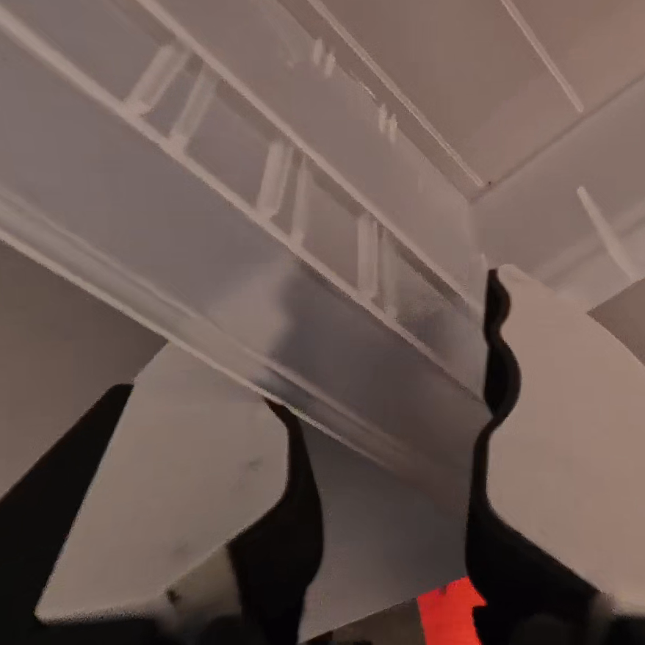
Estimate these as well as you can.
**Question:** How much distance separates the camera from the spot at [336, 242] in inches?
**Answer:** 4.5 inches

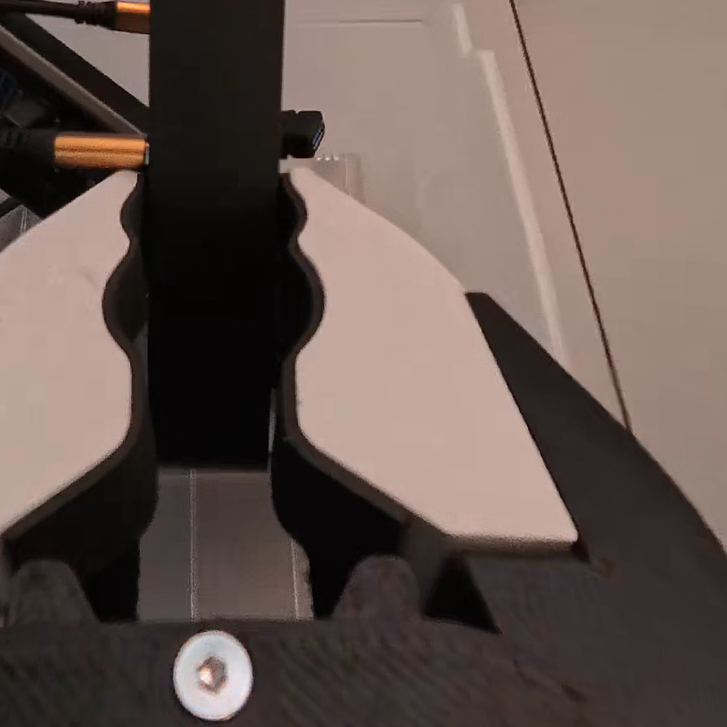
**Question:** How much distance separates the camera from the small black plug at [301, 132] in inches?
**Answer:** 6.9 inches

